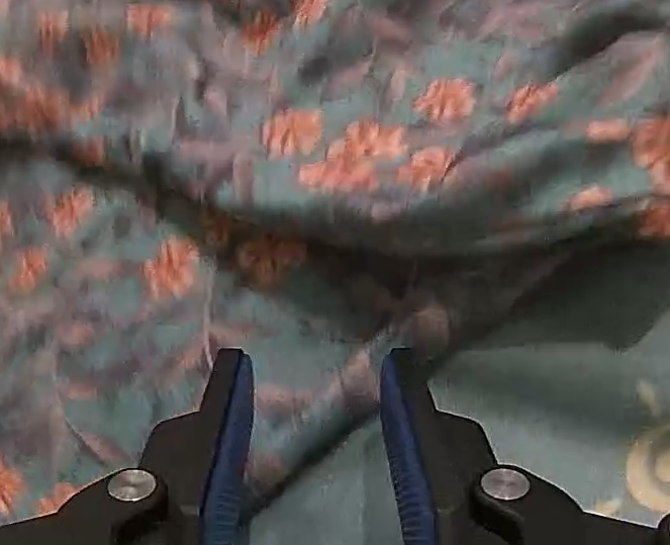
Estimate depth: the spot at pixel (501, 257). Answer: approximately 5.1 inches
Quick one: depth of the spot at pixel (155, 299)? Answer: approximately 6.5 inches
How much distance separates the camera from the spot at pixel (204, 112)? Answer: approximately 6.8 inches
